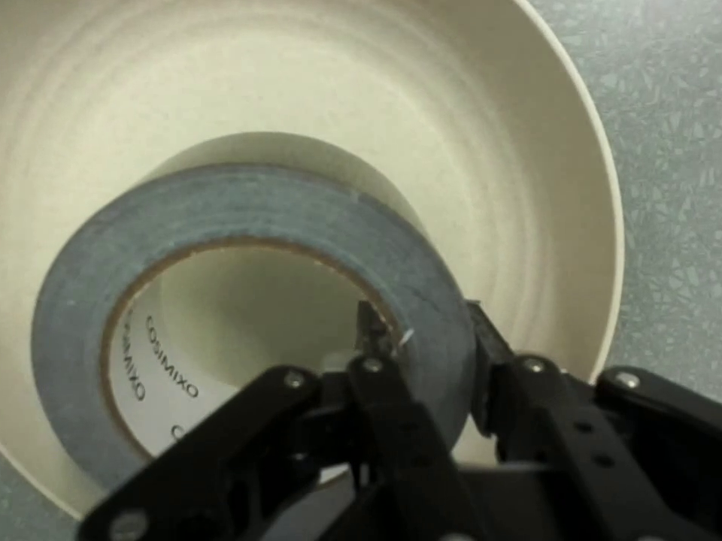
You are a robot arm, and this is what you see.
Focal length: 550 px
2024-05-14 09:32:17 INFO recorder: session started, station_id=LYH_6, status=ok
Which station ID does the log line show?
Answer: The log line shows the station ID LYH_6.
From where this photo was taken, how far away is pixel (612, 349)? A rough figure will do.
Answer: 23 cm.
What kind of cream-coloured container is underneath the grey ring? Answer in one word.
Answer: Bowl
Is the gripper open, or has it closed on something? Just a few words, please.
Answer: Closed on the grey ring
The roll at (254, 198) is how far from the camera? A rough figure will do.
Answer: 13 cm.
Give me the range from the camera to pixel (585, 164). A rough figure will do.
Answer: 19 cm.
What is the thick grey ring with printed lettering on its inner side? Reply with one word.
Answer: Tape
